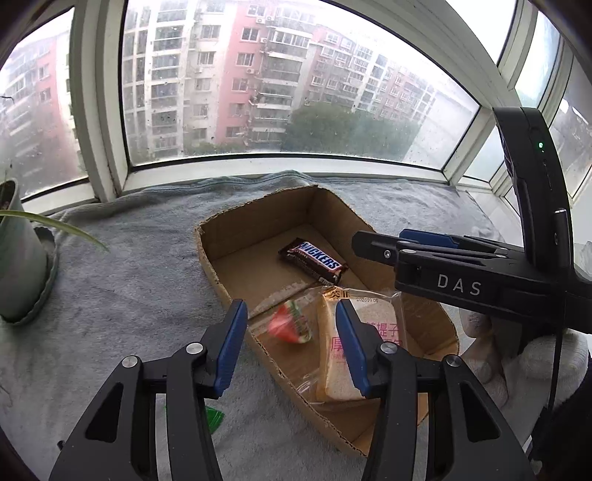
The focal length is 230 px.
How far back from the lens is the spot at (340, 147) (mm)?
415 millimeters.
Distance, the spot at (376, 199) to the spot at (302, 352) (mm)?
322 millimeters.
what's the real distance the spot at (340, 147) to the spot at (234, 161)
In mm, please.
212 millimeters.
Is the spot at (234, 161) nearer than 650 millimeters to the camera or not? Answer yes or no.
Yes.
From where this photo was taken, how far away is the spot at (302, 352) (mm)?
203 millimeters.
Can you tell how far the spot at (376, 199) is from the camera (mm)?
412 millimeters.
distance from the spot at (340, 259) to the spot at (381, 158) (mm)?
331 millimeters.
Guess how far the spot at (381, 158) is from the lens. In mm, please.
480 millimeters.
